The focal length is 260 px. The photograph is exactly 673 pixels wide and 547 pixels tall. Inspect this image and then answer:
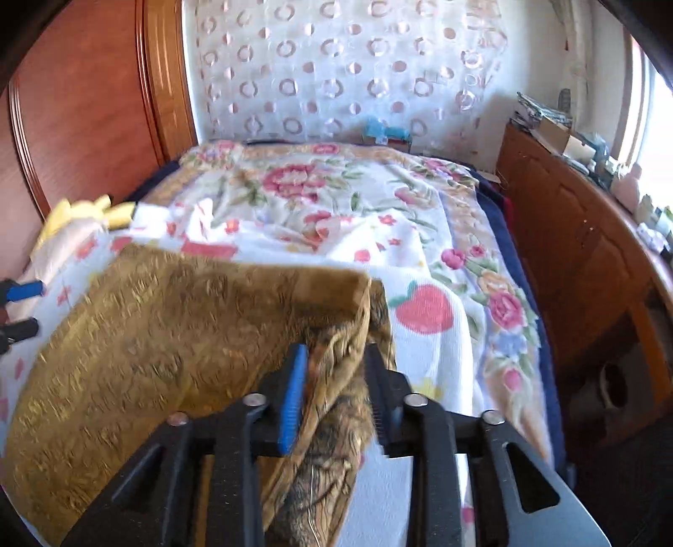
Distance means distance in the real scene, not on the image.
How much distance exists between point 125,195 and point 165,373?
1.129m

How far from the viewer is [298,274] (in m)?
0.167

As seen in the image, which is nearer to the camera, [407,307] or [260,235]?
[407,307]

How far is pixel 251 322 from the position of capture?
16.0cm

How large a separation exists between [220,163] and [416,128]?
1.238 meters

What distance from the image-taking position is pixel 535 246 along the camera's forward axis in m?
1.068

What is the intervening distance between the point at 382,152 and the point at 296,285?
1.089m

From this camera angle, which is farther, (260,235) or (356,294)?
(260,235)

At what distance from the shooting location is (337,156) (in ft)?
3.311

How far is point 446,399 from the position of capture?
0.489 ft

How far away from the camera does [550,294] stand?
3.041 feet

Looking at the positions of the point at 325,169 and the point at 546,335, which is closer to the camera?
the point at 546,335

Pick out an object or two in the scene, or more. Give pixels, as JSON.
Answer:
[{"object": "cloth", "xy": [168, 337]}, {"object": "wooden headboard", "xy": [84, 105]}]

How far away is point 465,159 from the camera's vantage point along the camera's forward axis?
1517 millimetres

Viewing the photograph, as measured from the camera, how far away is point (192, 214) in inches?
22.21

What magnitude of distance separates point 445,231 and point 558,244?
2.436 feet

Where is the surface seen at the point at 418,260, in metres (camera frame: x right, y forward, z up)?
(0.182, 0.563, 0.062)

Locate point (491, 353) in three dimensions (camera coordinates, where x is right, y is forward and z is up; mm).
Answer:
(308, 447, -128)
